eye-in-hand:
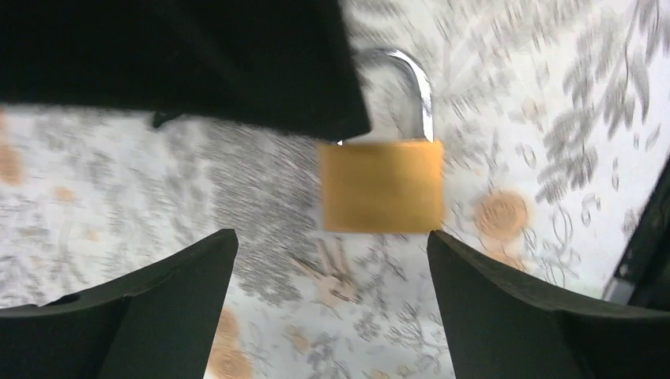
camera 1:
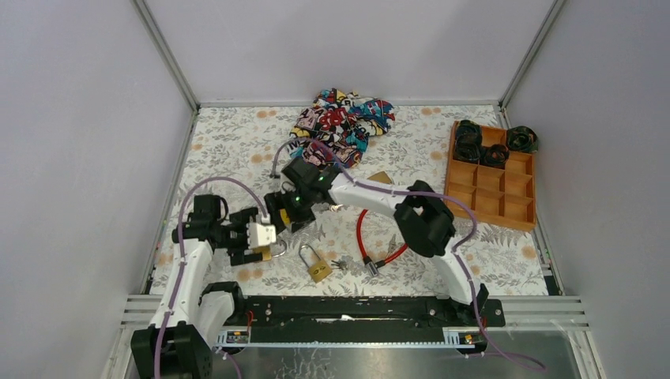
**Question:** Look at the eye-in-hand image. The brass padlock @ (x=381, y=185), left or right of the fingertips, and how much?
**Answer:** 2.6 cm to the right

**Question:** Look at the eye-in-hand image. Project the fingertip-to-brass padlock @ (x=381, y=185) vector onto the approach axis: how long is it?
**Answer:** 3.9 cm

